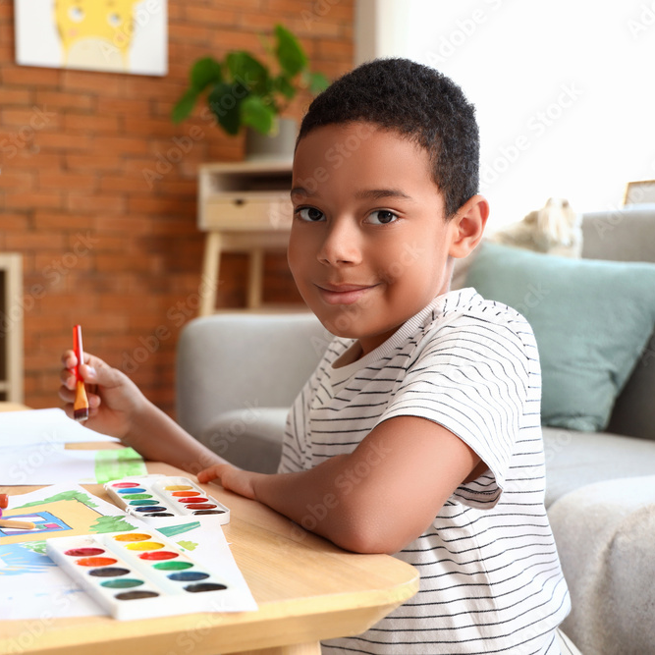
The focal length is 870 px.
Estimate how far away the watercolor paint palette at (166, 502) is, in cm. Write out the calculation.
Opposite edges: (104, 484), (229, 520)
Real span ≈ 10.5 cm
Apparent span = sqrt((229 - 104)^2 + (520 - 484)^2) = 130 px
Distance = focal length * real span / apparent span = 870 * 10.5 / 130 = 70.3 cm
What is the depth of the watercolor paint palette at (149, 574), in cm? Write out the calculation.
Opposite edges: (46, 543), (228, 595)
Real span ≈ 10.9 cm
Apparent span = sqrt((228 - 46)^2 + (595 - 543)^2) = 189 px
Distance = focal length * real span / apparent span = 870 * 10.9 / 189 = 50.2 cm
